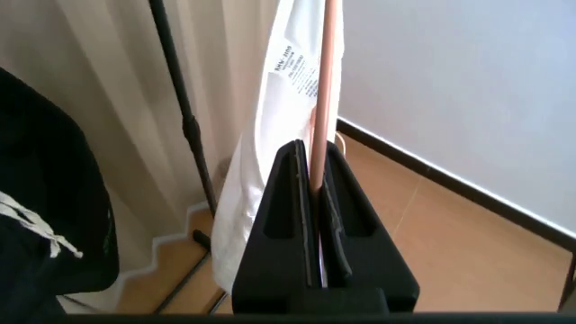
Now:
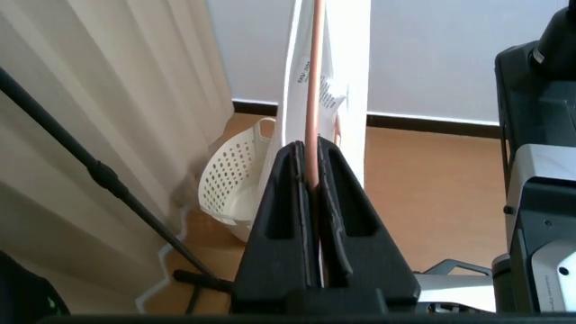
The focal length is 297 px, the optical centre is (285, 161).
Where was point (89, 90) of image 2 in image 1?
[199, 49]
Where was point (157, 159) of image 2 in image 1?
[223, 128]
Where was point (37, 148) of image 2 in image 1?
[142, 82]
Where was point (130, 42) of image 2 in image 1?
[247, 21]
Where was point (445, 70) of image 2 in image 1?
[526, 155]
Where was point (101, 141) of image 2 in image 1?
[189, 95]
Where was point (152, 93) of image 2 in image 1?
[245, 69]
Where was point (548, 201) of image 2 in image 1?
out of view
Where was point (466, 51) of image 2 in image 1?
[558, 145]
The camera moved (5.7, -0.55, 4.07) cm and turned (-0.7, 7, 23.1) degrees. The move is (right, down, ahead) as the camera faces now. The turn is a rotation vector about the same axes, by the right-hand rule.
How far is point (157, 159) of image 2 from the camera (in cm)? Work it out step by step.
Same point in image 1: (223, 128)
Lens distortion: small
Corrected for the turn = (223, 128) rotated by (0.7, -7, -23.1) degrees = (176, 159)
Parallax in x = 176 - 157 = 19 px
Pixels from centre = 176 - 285 = -109 px
Depth = (focal length * move right - pixels from centre * move ahead) / parallax = (297 * 5.7 - (-109) * 4.07) / 19 = (1692.9 - (-443.63)) / 19 = 2136.53 / 19 = 112.4 cm
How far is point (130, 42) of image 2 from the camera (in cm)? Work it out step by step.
Same point in image 1: (247, 21)
Lens distortion: small
Corrected for the turn = (247, 21) rotated by (0.7, -7, -23.1) degrees = (155, 46)
Parallax in x = 155 - 130 = 25 px
Pixels from centre = 155 - 285 = -130 px
Depth = (focal length * move right - pixels from centre * move ahead) / parallax = (297 * 5.7 - (-130) * 4.07) / 25 = (1692.9 - (-529.1)) / 25 = 2222 / 25 = 88.9 cm
